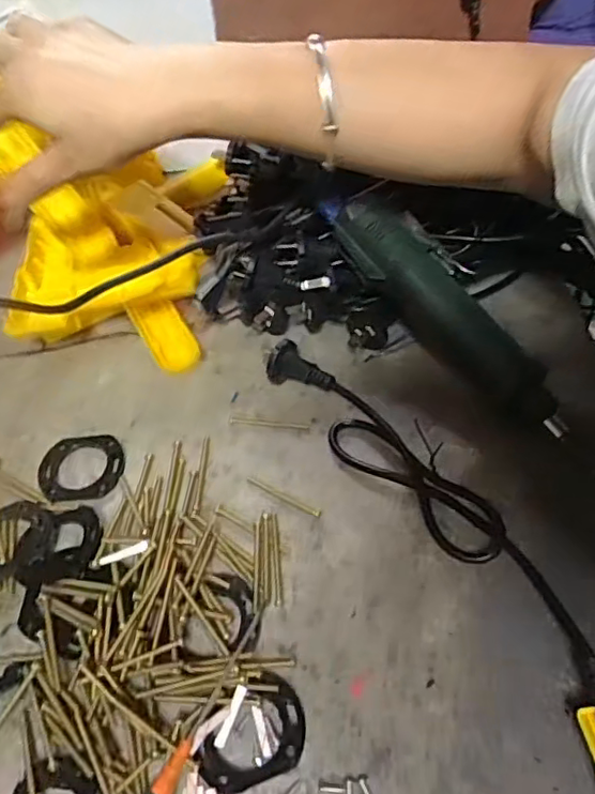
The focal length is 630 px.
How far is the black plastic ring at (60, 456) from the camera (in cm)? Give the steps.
Edges: (37, 470), (124, 470)
True size parallel to the image plane ~ 6.0 cm
Apparent size = 124 - 37 = 87 px
Distance from the camera = focal length * true size / apparent size = 630 * 6.0 / 87 = 43.4 cm
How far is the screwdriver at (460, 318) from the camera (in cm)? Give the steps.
Edges: (342, 205), (559, 436)
True size parallel to the image plane ~ 21.9 cm
Apparent size = sqrt((559 - 342)**2 + (436 - 205)**2) = 317 px
Distance from the camera = focal length * true size / apparent size = 630 * 21.9 / 317 = 43.5 cm
